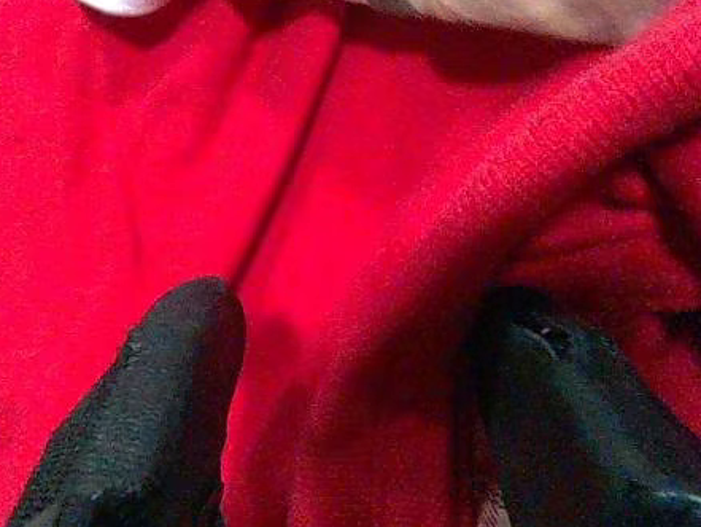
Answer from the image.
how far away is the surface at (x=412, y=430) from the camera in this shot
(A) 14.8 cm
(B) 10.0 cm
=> (B) 10.0 cm
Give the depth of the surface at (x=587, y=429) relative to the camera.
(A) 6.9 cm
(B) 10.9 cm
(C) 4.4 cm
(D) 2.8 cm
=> (A) 6.9 cm
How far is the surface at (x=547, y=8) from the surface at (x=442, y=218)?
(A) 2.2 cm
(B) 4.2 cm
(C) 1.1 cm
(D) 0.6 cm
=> (B) 4.2 cm
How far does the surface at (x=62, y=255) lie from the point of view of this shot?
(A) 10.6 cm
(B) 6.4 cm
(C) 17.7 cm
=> (C) 17.7 cm
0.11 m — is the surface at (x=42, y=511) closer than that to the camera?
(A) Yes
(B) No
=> (A) Yes
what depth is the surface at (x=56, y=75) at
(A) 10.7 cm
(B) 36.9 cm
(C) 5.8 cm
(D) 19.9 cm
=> (D) 19.9 cm
